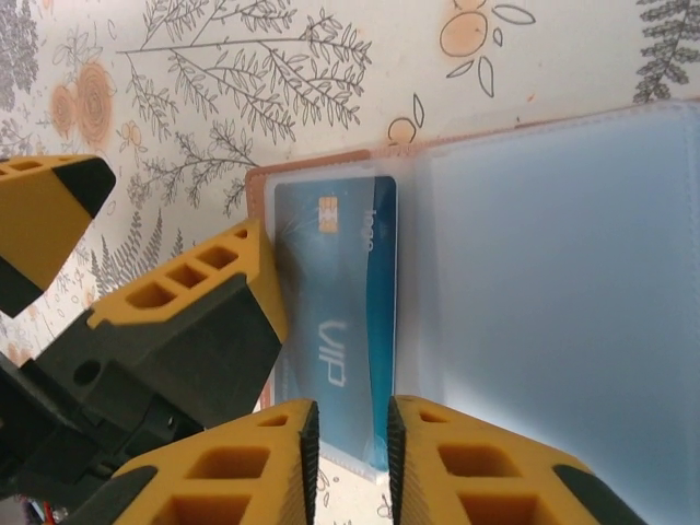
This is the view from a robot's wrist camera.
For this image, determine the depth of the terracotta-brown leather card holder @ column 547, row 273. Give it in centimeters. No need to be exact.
11
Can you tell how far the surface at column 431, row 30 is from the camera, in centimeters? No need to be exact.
12
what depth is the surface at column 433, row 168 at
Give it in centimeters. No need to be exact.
12
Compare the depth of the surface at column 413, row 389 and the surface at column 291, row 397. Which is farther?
surface at column 291, row 397
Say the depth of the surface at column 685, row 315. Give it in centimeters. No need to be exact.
9
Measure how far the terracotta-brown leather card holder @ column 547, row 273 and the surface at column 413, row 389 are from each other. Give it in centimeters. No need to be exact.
6
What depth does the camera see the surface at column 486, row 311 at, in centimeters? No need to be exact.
12
